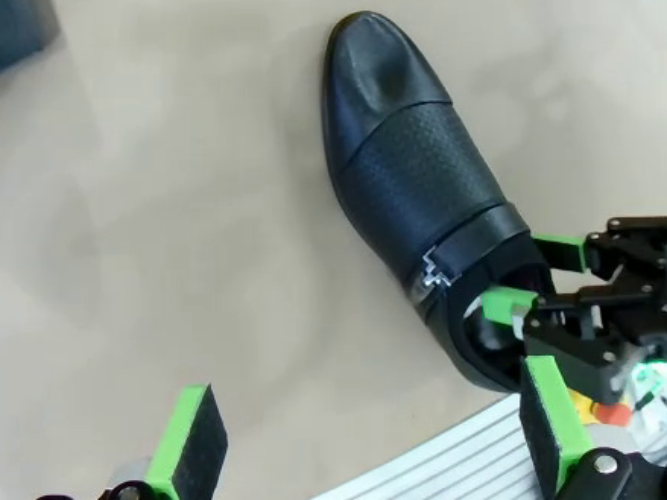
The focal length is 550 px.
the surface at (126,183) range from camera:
32.6 centimeters
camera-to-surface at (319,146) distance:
35.3 centimeters
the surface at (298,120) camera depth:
34.5 centimeters
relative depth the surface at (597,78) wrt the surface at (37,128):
9.8 centimeters
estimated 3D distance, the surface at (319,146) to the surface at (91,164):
14.6 centimeters
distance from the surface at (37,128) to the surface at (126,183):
6.8 centimeters
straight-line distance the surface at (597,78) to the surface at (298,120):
25.0 centimeters
